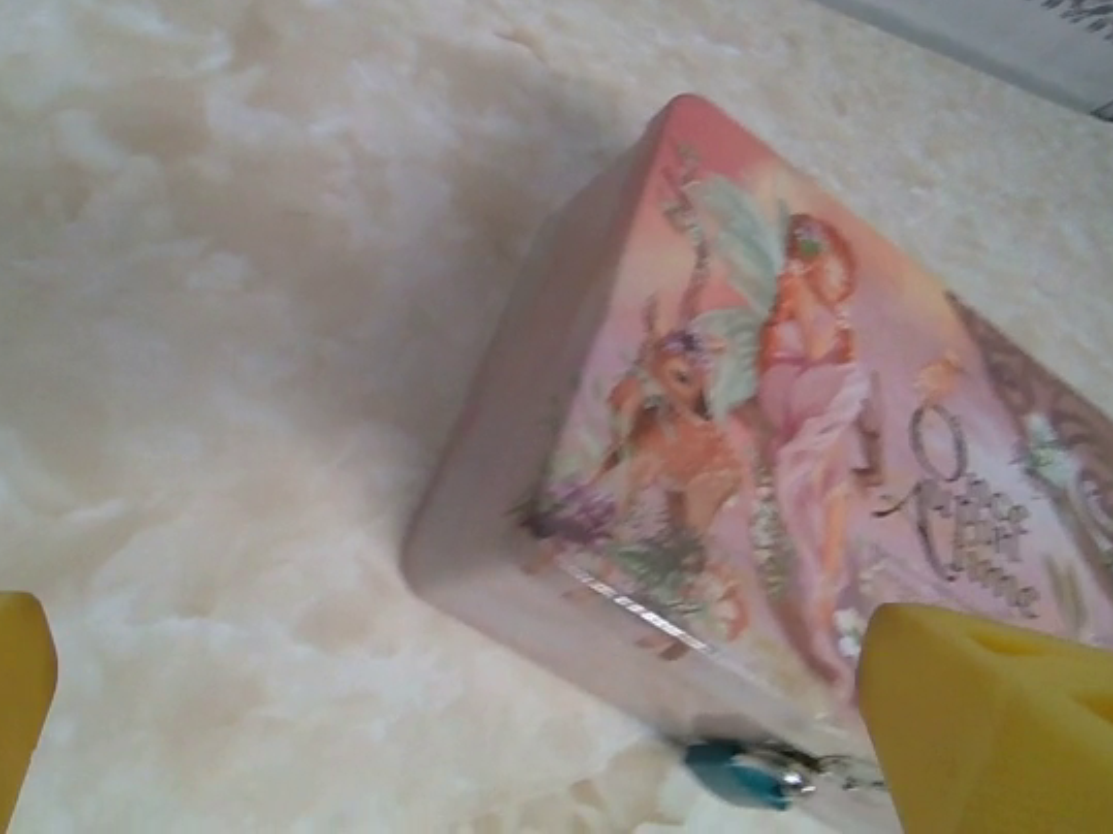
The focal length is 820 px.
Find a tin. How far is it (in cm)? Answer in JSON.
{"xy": [773, 401], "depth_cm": 24.0}
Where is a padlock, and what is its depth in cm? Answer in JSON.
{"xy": [740, 775], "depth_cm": 24.5}
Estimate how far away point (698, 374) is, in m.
0.230
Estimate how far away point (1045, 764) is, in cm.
6.7
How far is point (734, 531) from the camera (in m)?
0.216
